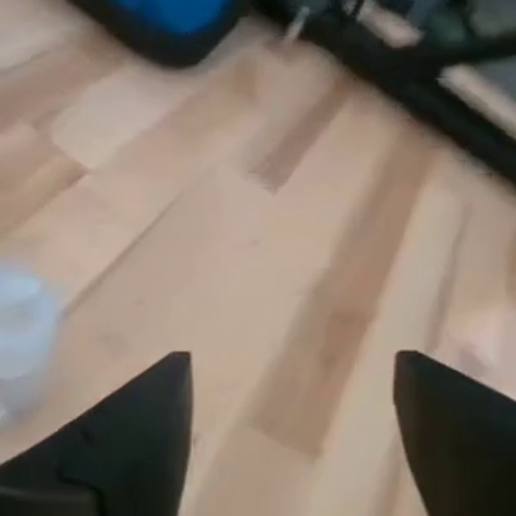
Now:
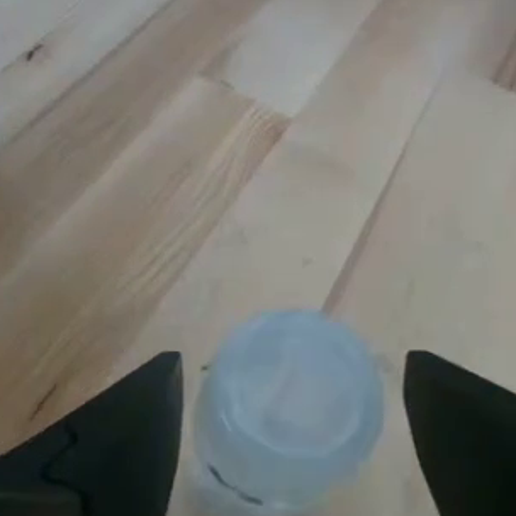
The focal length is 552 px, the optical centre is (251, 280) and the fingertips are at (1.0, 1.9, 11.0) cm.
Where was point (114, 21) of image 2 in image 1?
out of view
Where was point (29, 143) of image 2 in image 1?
out of view
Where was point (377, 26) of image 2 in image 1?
[176, 119]
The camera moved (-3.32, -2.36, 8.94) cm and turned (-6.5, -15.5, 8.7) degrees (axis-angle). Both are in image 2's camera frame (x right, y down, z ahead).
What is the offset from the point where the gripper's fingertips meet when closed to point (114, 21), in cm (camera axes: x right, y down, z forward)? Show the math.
Same point in image 1: out of view, so can't triangulate
Estimated depth: about 24.3 cm
Right of the camera = (x - centre x) * depth / focal length = (114 - 251) * 24.3 / 552 = -6.0 cm
Down from the camera = (y - centre y) * depth / focal length = (21 - 280) * 24.3 / 552 = -11.4 cm
Offset = (right, down, depth) - fingertips = (-6.0, -11.4, 24.3) - (1.0, 1.9, 11.0) = (-7.0, -13.3, 13.3) cm
If I closed now, would that point be between the fingertips? no
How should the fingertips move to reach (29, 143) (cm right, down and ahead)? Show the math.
Same point in image 1: out of view, so can't triangulate
Estimated depth: about 19.6 cm
Right of the camera = (x - centre x) * depth / focal length = (29 - 251) * 19.6 / 552 = -7.9 cm
Down from the camera = (y - centre y) * depth / focal length = (143 - 280) * 19.6 / 552 = -4.9 cm
Offset = (right, down, depth) - fingertips = (-7.9, -4.9, 19.6) - (1.0, 1.9, 11.0) = (-8.9, -6.8, 8.6) cm
If I closed now, would that point be between the fingertips? no
